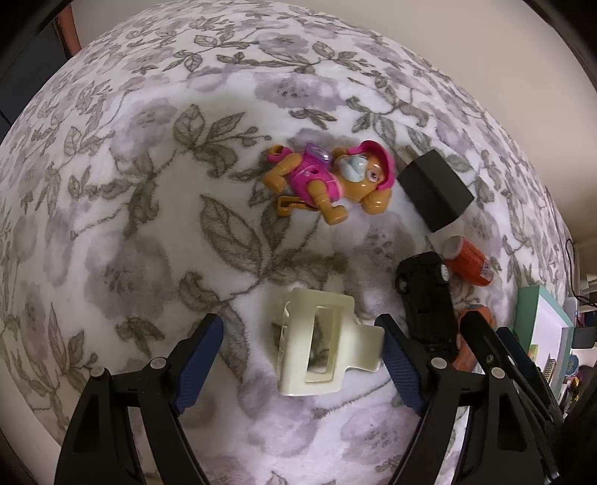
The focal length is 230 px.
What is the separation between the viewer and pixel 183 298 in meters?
0.118

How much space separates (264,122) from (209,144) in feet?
0.145

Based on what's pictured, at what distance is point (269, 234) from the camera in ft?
0.437

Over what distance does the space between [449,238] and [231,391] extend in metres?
0.184

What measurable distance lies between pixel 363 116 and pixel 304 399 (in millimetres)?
218

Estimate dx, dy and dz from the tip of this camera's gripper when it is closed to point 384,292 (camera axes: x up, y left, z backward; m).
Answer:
(0.012, -0.055, -0.008)

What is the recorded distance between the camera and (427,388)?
60 millimetres

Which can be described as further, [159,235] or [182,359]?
[159,235]

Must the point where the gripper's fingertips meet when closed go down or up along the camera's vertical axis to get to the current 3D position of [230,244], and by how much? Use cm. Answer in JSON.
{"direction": "up", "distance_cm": 4.2}

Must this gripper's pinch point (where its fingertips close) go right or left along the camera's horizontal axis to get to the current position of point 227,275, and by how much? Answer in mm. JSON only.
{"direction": "left", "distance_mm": 39}

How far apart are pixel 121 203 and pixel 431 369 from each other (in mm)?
194

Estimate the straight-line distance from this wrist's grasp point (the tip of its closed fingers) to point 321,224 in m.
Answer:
0.057

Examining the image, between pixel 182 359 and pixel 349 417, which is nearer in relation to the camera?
pixel 182 359

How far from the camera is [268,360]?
0.390 ft

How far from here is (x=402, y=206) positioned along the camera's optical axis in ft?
0.502

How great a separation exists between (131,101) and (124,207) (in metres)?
0.121

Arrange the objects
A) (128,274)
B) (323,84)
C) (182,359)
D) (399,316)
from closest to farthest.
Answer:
(182,359)
(128,274)
(399,316)
(323,84)

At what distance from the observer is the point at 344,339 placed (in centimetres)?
10.3

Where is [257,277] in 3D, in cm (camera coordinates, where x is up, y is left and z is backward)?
(-1.1, 2.2, -12.7)

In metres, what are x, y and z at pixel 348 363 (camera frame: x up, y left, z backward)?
(-0.052, -0.025, -0.102)

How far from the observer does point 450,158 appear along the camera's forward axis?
0.568ft

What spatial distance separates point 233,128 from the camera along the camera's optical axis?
0.472 ft

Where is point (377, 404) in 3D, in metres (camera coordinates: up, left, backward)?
(-0.098, -0.053, -0.123)

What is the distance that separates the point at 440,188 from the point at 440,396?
13.0cm

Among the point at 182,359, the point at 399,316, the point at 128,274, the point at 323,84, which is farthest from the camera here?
the point at 323,84

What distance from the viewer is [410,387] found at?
6.8 centimetres
